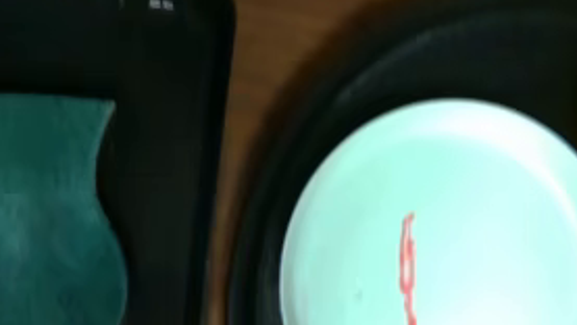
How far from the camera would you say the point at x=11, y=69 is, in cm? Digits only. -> 34.5
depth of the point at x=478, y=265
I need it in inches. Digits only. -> 14.4
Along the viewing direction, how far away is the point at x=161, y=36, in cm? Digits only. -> 35.8
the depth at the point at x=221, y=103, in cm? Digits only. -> 34.3
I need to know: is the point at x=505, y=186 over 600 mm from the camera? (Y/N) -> N
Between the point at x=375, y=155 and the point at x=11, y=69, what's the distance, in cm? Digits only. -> 19.3
